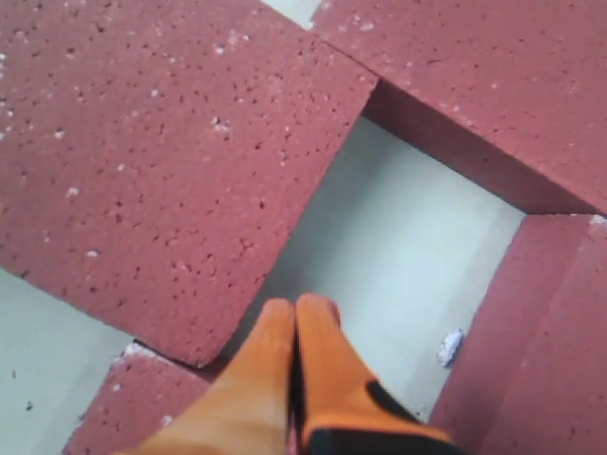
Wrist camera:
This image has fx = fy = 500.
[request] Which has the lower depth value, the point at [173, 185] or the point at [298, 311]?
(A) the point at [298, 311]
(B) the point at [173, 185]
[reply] A
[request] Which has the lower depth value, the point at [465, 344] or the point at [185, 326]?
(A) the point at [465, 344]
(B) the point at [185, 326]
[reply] B
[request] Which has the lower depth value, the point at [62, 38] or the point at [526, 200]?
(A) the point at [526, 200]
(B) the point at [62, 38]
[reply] B
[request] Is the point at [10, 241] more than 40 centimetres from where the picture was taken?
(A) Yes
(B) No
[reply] B
